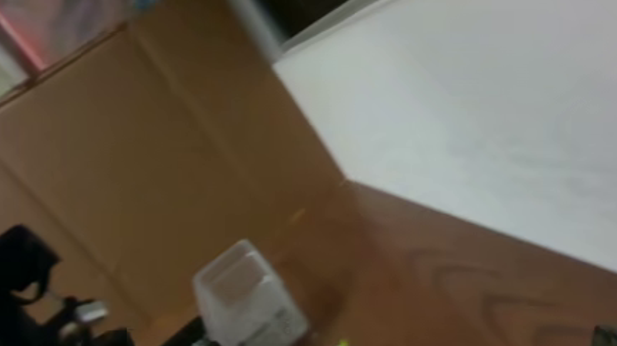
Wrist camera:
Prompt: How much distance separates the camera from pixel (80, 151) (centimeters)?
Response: 105.5cm.

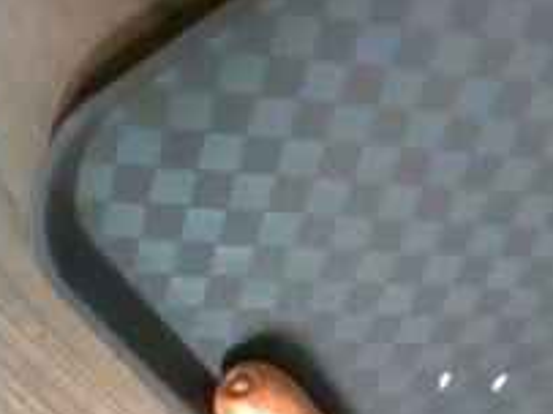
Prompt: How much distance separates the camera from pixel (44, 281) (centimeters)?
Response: 26.2cm.

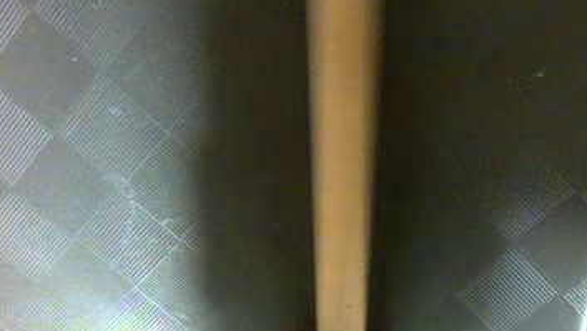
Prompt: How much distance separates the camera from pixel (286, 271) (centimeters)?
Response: 9.0cm.

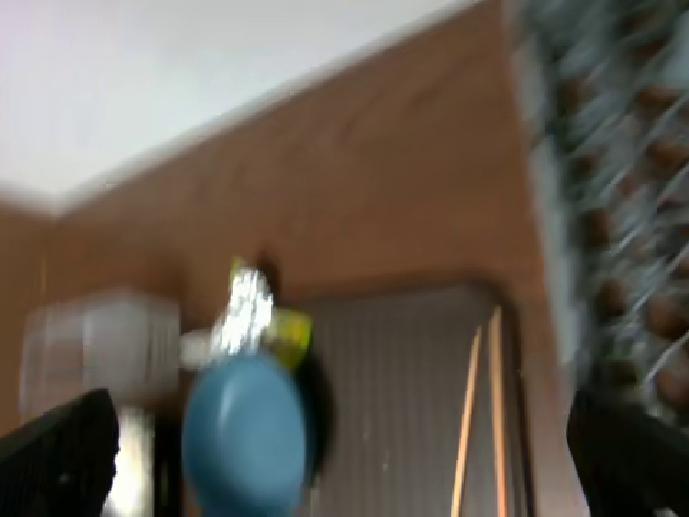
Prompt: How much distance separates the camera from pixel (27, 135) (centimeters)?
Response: 75.2cm.

